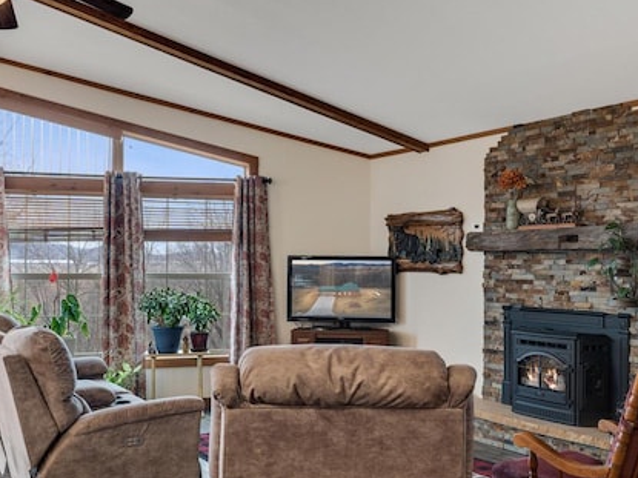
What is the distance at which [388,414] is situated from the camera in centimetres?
217

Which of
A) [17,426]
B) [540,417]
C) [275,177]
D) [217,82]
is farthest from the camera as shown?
[275,177]

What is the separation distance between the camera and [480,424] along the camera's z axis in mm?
5410

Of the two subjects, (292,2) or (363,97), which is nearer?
(292,2)

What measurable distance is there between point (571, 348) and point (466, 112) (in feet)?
6.65

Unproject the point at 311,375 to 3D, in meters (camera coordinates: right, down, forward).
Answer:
(-0.02, 0.43, 2.13)

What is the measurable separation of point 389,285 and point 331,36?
2.92 metres

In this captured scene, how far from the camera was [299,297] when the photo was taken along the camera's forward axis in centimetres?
677

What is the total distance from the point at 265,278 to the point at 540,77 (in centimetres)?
330

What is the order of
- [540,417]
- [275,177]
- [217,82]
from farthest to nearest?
[275,177], [217,82], [540,417]

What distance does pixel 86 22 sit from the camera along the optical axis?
16.0 ft

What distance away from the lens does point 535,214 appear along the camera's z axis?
5.23 m

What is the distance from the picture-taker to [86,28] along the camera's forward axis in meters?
5.02

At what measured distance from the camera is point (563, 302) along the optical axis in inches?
200

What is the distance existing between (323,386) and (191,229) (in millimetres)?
4759

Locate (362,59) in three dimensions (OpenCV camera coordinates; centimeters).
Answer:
(30, -125, 475)

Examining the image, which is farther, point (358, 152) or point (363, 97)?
point (358, 152)

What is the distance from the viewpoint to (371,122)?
6.12 meters

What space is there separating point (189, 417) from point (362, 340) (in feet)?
10.3

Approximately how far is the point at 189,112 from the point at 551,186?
3.48 m

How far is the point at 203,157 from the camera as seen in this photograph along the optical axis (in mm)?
6814

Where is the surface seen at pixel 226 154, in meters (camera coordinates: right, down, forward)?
(-0.92, -0.84, 6.81)
